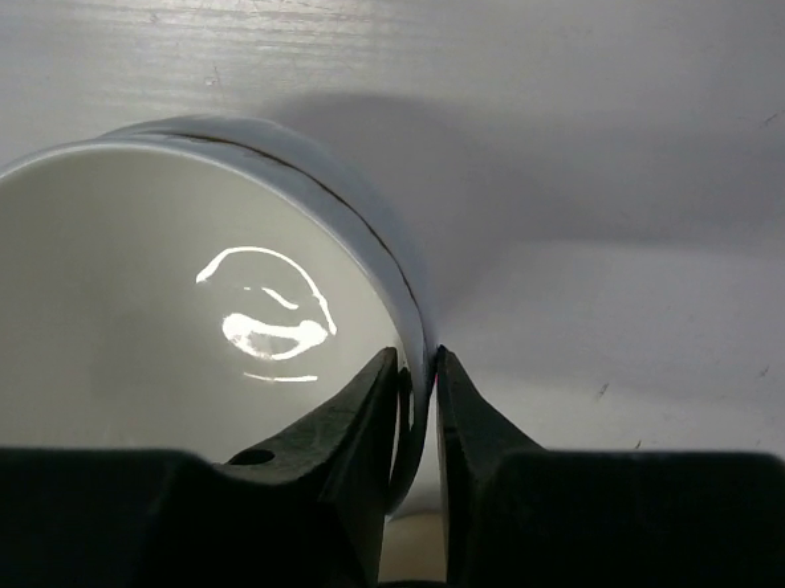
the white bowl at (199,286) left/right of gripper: left
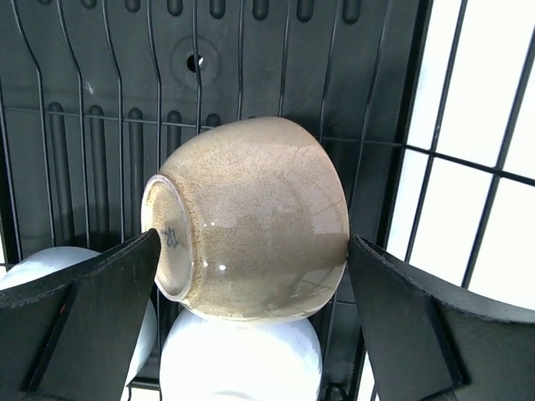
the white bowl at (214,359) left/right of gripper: left
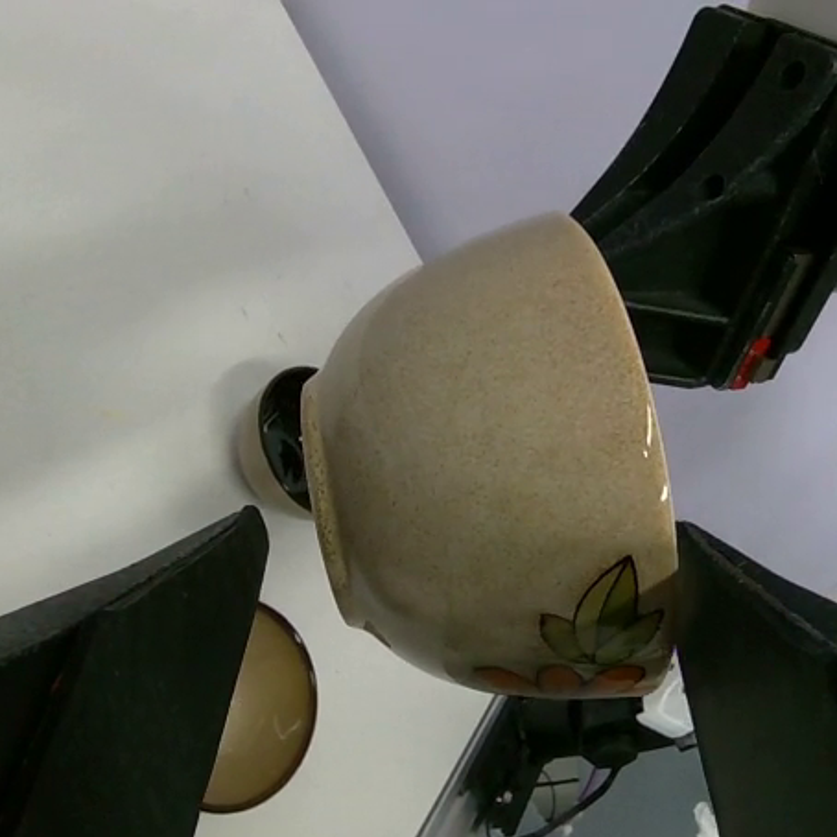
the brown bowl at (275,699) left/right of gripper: left
